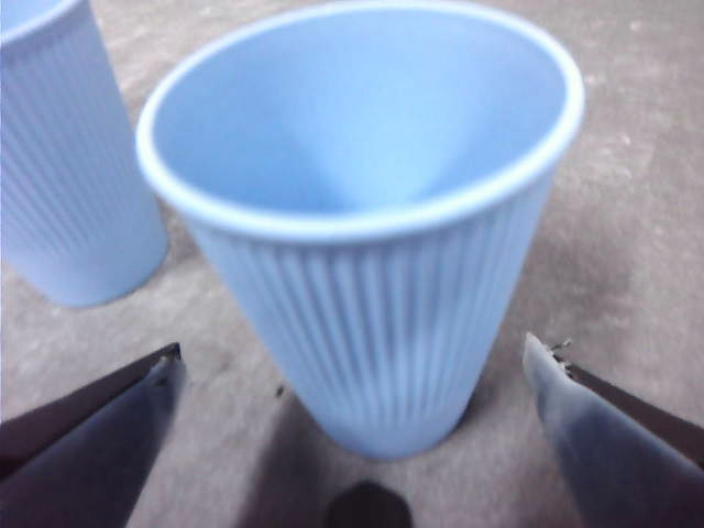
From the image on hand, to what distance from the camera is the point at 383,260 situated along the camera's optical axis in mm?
75

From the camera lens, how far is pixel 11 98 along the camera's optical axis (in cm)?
13.8

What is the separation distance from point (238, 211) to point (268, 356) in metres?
0.114

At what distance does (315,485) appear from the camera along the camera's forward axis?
14.8cm

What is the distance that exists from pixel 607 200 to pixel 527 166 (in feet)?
0.558

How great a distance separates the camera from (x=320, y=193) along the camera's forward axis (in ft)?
0.475

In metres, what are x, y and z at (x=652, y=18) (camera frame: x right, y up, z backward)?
(0.199, 0.167, -0.338)

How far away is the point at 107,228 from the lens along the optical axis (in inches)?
7.30

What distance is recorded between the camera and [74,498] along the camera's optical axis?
86 millimetres

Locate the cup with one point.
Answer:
[380, 248]

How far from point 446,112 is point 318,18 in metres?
0.039

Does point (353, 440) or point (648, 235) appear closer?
point (353, 440)

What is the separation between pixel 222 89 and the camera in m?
0.113

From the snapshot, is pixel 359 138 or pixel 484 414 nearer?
pixel 359 138

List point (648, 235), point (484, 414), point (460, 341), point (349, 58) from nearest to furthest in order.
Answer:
point (460, 341) → point (349, 58) → point (484, 414) → point (648, 235)

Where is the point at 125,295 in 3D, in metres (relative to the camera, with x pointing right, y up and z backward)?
(-0.099, -0.014, -0.210)

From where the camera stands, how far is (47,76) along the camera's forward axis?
14.4cm

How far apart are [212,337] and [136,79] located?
0.820 ft
